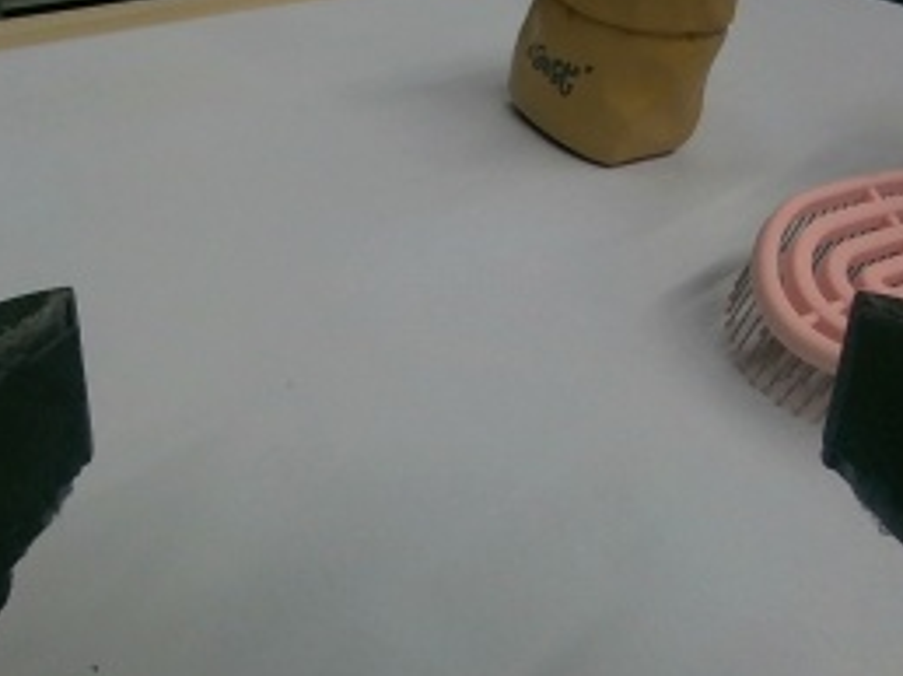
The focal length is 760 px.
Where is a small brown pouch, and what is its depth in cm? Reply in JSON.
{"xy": [631, 8], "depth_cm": 28.0}
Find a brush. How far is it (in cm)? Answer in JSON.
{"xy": [887, 232], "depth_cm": 23.1}
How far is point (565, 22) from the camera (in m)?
0.301
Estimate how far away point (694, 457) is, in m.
0.201
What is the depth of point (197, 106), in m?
0.332
